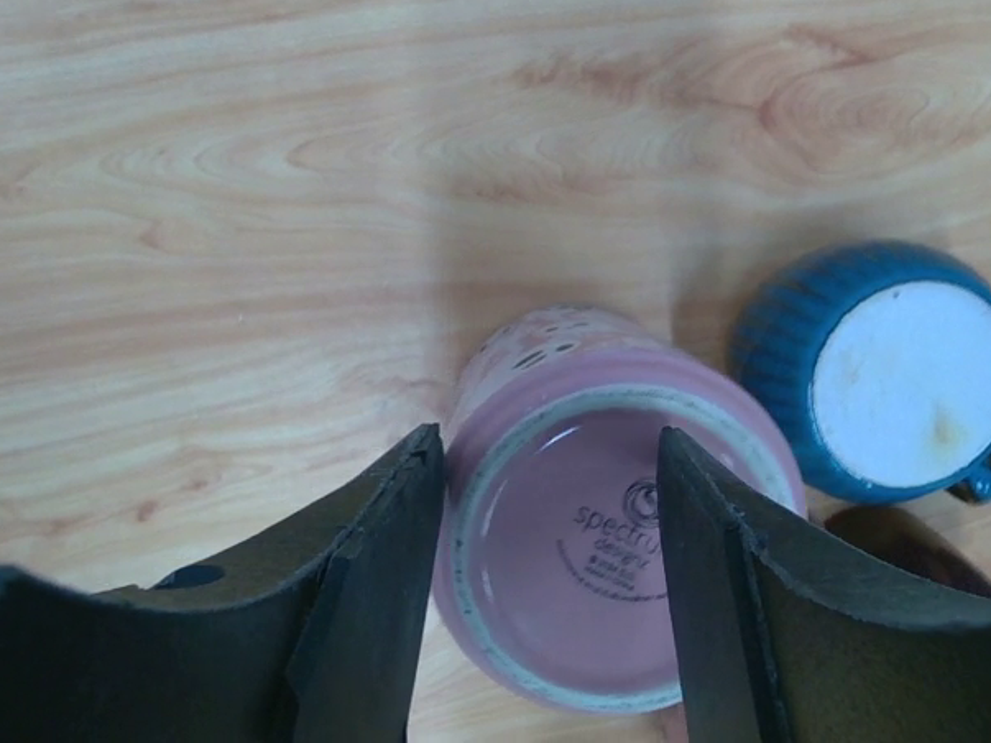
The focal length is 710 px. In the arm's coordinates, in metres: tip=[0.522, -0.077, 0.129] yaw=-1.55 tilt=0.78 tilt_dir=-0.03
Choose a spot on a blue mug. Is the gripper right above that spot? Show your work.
Blue mug: pixel (878, 360)
Where the gripper would land: (548, 438)
Gap right in the picture ≈ 0.099 m
Gap up in the picture ≈ 0.011 m
Picture right, in the arm's axes = (cos(yaw), sin(yaw)) = (cos(-1.55), sin(-1.55)) = (0.021, -1.000)
Picture up, in the arm's axes = (-sin(yaw), cos(yaw)) = (1.000, 0.021)
Move = gap right × picture right + gap up × picture up = 0.099 × (0.021, -1.000) + 0.011 × (1.000, 0.021) = (0.013, -0.099) m
New position = tip + move = (0.522, -0.077) + (0.013, -0.099) = (0.535, -0.176) m
Distance to move = √(0.013² + (-0.099)²) = 0.100 m
Lined up (within 0.02 m)? 0.100 ≥ 0.02, so no
